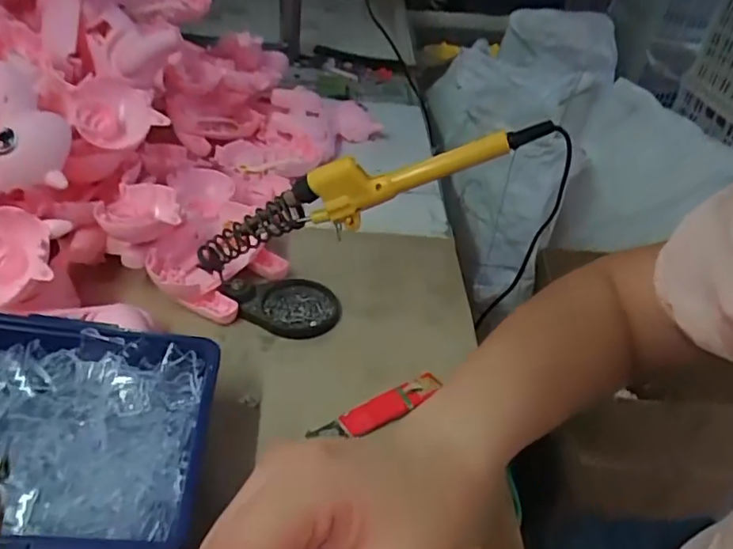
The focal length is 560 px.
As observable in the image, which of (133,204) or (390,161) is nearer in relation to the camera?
(133,204)

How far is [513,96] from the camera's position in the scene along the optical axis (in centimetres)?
104.8

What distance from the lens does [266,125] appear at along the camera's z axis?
0.686 meters

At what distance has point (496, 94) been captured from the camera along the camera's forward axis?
1014 mm

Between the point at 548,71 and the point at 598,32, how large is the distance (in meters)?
0.189

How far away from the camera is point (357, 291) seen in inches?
20.29

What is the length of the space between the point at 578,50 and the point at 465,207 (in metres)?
0.596

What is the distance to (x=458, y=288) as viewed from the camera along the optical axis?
1.695ft

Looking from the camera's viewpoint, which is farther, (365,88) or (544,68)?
(544,68)

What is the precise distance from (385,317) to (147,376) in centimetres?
20.4

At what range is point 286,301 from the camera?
480 millimetres

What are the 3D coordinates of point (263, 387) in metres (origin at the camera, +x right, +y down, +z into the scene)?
(-0.080, 0.088, 0.436)

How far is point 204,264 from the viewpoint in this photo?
18.12 inches

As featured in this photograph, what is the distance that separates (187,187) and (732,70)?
2189mm

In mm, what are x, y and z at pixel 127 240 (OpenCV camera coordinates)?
(-187, -26, 437)

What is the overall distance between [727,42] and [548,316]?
2241 millimetres

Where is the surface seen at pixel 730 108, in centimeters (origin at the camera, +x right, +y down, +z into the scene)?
(129.8, -59.2, 199.5)

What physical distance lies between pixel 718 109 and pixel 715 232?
2.155 m

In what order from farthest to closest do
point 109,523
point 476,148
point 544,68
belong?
1. point 544,68
2. point 476,148
3. point 109,523

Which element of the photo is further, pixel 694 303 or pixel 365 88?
pixel 365 88

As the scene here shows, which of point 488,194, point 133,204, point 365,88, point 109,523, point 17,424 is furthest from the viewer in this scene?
point 365,88

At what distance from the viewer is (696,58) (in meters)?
2.212

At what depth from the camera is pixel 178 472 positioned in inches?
12.26
